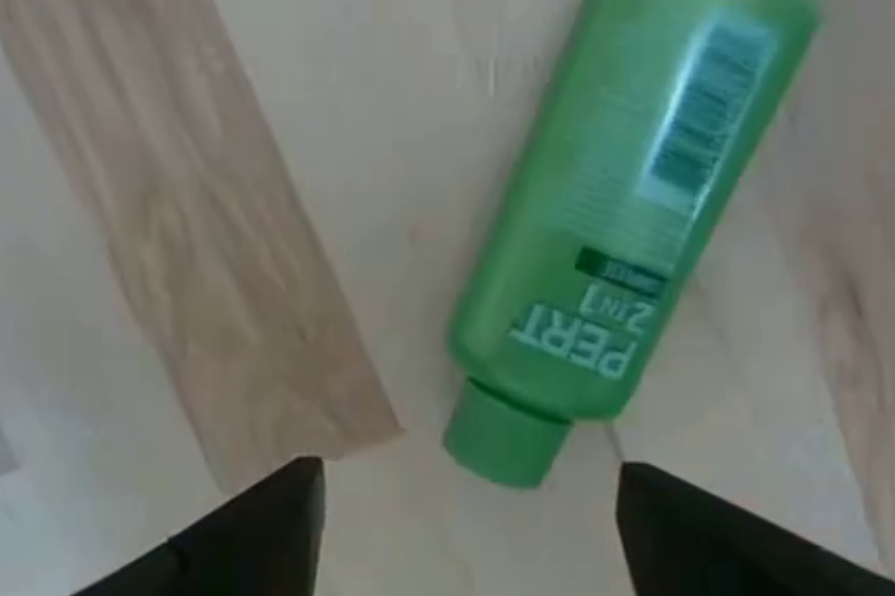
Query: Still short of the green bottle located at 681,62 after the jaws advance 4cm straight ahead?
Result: No
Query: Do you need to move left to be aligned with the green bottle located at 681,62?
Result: No
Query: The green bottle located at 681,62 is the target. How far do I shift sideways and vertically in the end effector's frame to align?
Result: Right 3.4cm and up 6.4cm
